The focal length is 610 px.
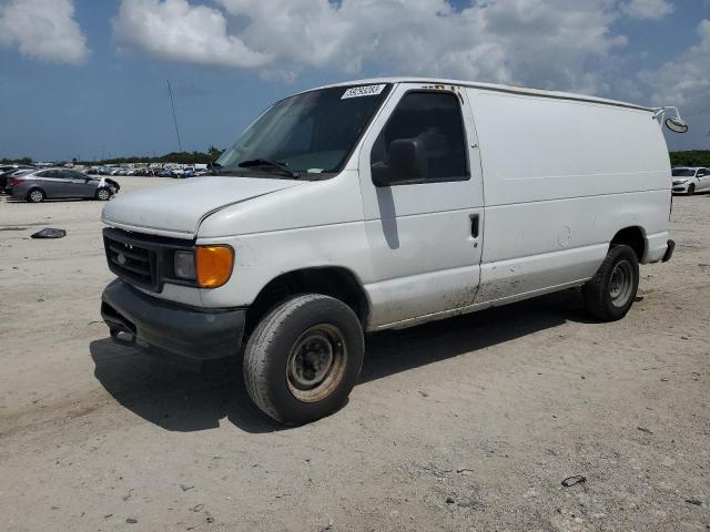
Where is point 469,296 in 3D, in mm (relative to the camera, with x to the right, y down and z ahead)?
(912, 242, 4852)

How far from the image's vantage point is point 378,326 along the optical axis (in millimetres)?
4398

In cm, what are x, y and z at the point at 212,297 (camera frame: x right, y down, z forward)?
(-83, 18, 357)

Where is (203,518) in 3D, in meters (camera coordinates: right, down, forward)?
(-0.75, 1.25, 3.02)

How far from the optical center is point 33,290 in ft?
25.5

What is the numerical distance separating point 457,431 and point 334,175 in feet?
6.05

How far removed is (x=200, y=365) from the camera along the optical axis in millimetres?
3746

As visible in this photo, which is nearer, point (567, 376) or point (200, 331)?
point (200, 331)

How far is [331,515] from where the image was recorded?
9.96ft

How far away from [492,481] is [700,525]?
1.00 metres

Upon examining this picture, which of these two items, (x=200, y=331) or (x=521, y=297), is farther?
(x=521, y=297)

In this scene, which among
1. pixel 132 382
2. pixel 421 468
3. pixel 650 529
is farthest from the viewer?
pixel 132 382

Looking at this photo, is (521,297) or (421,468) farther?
(521,297)

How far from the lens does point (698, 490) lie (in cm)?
322

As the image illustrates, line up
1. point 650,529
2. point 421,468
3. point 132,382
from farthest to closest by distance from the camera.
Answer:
1. point 132,382
2. point 421,468
3. point 650,529

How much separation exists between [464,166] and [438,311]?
1135mm

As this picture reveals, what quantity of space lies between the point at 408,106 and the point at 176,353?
7.76ft

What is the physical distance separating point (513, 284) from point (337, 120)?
2033 millimetres

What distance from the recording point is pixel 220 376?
16.2ft

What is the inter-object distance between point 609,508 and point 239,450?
209 cm

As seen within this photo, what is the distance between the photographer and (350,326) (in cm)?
405

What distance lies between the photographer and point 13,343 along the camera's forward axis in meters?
5.68

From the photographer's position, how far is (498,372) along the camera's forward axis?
498cm
